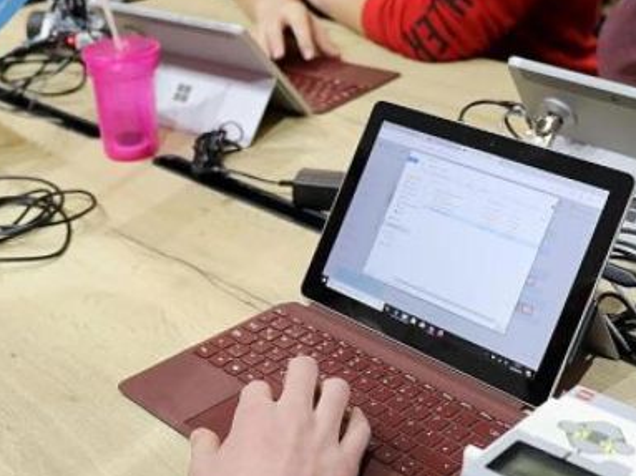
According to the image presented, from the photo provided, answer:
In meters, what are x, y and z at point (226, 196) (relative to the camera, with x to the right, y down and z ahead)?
(-0.12, -0.05, 1.40)

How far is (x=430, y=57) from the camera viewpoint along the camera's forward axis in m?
1.82

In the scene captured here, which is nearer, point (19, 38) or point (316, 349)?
point (316, 349)

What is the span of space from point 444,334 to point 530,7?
0.99 metres

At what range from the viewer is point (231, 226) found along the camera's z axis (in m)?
1.32

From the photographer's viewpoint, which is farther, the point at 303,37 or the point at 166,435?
the point at 303,37

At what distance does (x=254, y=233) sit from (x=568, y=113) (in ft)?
1.26

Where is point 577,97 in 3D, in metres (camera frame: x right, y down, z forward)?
(0.28, -0.15, 1.18)

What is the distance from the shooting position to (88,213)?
1.37 meters

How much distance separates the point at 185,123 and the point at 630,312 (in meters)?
0.75

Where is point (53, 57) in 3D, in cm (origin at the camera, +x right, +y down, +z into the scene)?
(-47, -32, 191)

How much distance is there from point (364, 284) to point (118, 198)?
1.52ft

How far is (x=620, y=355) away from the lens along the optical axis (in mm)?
1046

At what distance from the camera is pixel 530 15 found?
74.8 inches

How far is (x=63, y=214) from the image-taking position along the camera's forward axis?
4.46 feet

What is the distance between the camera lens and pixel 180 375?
1.02 meters

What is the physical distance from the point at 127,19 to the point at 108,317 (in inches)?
25.4

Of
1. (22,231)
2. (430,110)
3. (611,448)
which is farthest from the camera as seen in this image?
(430,110)

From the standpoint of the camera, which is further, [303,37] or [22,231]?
[303,37]

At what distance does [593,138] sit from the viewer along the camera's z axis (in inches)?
47.6

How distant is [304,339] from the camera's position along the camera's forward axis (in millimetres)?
1058

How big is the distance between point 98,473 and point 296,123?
0.79 meters

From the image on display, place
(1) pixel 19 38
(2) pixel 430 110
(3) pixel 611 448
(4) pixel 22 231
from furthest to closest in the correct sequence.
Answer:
(1) pixel 19 38 > (2) pixel 430 110 > (4) pixel 22 231 > (3) pixel 611 448
